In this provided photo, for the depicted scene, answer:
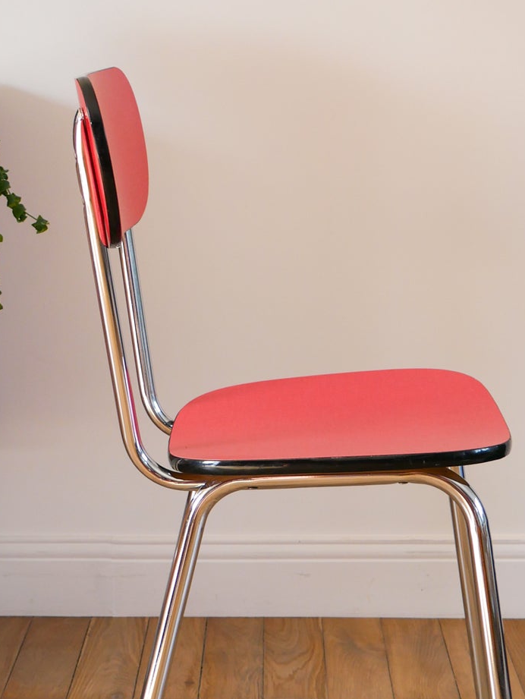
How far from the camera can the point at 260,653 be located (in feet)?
5.95

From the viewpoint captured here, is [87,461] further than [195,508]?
Yes

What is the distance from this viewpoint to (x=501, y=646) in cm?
121

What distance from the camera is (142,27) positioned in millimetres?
1760

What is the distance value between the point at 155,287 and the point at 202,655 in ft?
1.94

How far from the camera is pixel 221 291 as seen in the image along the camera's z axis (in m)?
1.86

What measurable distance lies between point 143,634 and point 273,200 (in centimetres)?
74

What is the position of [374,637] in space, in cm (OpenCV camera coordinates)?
(18, 47, 187)

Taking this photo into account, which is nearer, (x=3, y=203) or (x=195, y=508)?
(x=195, y=508)

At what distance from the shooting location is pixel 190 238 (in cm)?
184

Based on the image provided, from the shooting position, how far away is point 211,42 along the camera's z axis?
1.77 m

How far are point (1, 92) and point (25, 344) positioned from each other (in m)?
0.41

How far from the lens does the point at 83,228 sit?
6.00ft

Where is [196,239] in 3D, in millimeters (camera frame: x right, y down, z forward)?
(-108, -181, 1838)

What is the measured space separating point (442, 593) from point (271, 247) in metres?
0.65

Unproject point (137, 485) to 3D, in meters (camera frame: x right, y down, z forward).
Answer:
(-0.21, 0.23, 1.92)

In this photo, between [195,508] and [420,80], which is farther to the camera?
[420,80]

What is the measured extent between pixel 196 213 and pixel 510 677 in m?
0.87

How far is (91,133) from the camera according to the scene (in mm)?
1186

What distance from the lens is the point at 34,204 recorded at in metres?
1.82

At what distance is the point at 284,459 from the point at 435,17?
35.0 inches
